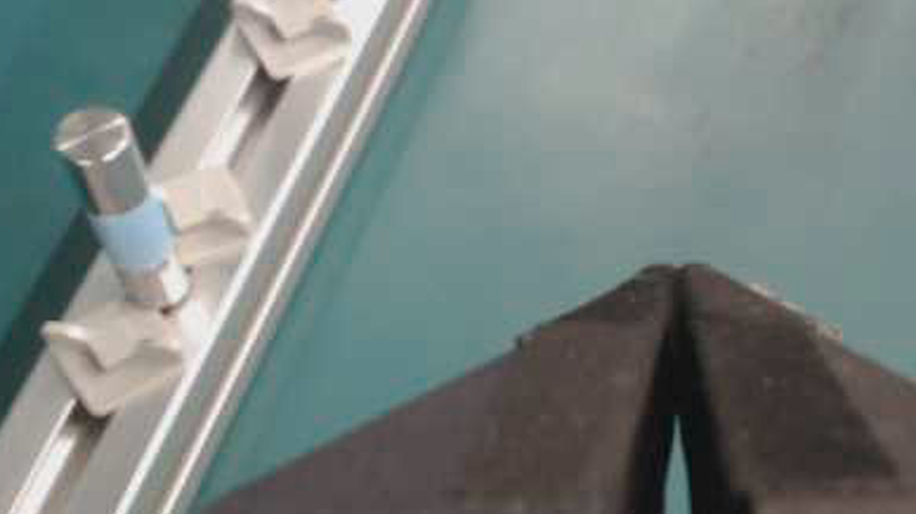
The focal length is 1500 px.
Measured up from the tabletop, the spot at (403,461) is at 0.219 m.
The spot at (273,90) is 0.023 m above the tabletop.
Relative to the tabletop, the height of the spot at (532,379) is 0.208 m.
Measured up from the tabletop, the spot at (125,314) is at 0.032 m.
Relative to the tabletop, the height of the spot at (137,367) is 0.031 m.
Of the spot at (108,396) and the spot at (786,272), the spot at (786,272) is lower.
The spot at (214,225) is 0.032 m above the tabletop.
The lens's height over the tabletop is 0.289 m.
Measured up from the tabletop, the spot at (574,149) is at 0.000 m.
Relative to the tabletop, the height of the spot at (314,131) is 0.029 m.
